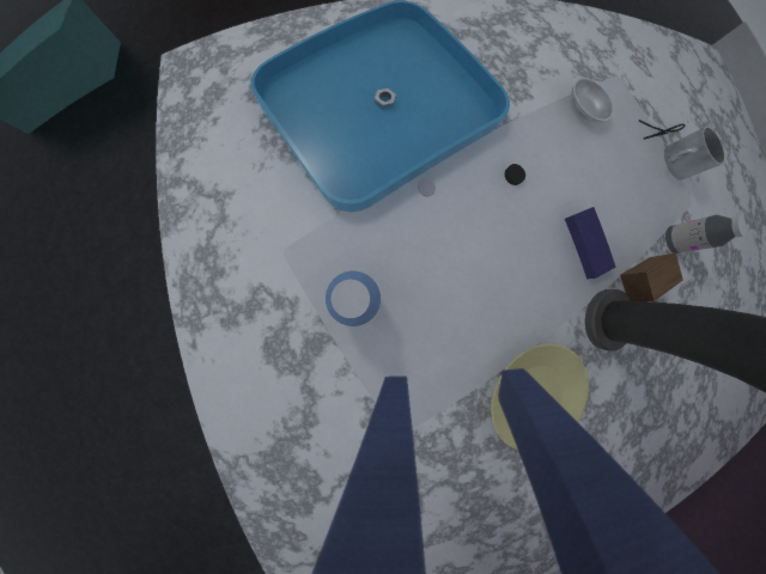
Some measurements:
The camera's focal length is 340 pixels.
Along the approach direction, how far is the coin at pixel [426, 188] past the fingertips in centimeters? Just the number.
36.2
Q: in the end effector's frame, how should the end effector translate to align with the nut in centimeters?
2.0 left; 16.1 up
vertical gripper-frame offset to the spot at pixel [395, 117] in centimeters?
12.6 up
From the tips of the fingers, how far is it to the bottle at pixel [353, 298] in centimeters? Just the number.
17.4
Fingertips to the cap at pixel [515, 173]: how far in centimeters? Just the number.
40.4
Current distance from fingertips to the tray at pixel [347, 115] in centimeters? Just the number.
42.3
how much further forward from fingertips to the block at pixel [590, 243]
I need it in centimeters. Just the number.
32.7
